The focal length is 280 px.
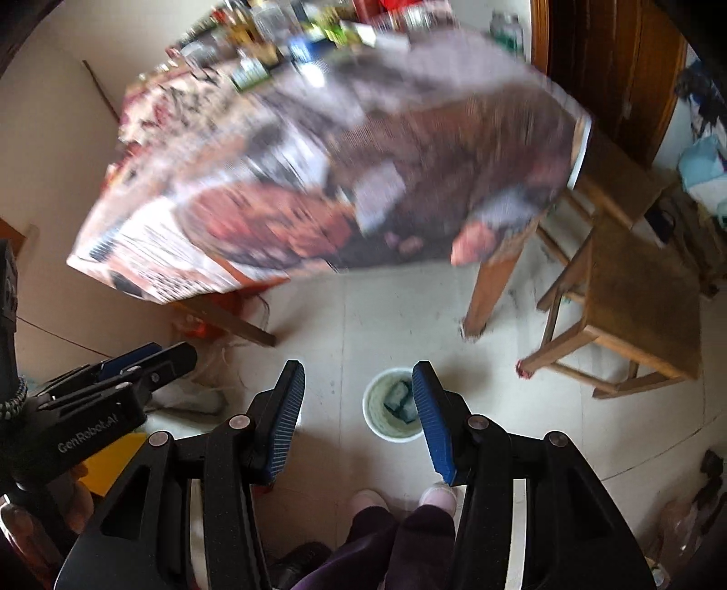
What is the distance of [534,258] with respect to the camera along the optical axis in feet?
2.595

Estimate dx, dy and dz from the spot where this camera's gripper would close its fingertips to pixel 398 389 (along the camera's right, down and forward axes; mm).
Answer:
(116, 208, 610)

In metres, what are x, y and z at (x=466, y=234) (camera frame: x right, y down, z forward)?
(0.125, -0.075, 0.294)

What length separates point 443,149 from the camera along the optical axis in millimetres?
193

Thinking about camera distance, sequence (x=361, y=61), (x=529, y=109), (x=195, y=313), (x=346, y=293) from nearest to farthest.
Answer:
(x=529, y=109) → (x=361, y=61) → (x=195, y=313) → (x=346, y=293)

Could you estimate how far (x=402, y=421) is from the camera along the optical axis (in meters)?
0.673

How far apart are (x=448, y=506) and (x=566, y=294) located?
0.651m

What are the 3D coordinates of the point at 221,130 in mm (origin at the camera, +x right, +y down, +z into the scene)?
(-171, -215, 277)

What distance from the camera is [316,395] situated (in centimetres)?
82.0

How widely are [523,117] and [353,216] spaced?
0.627ft

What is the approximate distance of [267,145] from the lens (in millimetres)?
217

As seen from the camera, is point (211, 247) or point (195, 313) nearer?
point (211, 247)

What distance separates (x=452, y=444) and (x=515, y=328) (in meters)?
0.803

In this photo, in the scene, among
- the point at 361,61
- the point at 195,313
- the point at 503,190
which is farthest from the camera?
the point at 195,313

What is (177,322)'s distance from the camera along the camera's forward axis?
0.854 m

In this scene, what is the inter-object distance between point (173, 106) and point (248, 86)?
268 mm

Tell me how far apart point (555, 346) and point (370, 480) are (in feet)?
1.991

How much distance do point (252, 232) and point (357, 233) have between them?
11.8cm

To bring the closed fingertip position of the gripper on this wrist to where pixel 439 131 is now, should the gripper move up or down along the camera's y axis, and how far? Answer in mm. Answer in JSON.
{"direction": "up", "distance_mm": 165}

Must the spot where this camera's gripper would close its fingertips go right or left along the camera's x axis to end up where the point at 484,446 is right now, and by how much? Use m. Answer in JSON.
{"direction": "right", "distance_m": 0.037}

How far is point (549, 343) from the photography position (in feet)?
1.658

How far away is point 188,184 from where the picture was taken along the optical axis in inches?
9.41

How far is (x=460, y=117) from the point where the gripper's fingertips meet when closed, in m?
0.198

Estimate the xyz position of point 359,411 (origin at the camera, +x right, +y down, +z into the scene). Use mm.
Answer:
(9, 323, 773)

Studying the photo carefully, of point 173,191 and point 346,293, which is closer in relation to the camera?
point 173,191

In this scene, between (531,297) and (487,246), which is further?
(531,297)

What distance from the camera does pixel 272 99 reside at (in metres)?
0.271
